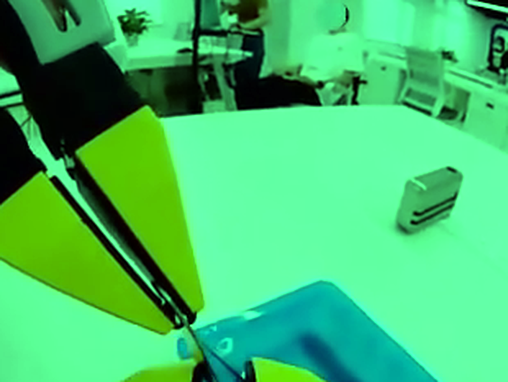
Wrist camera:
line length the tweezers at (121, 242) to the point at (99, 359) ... 20 cm.
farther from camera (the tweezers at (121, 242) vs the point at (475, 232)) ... The point at (475, 232).
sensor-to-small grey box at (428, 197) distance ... 39 cm.
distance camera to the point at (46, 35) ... 7 cm.
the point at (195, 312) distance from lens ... 8 cm.
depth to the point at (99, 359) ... 22 cm.
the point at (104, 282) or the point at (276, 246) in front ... The point at (104, 282).
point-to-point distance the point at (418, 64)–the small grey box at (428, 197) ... 255 cm.
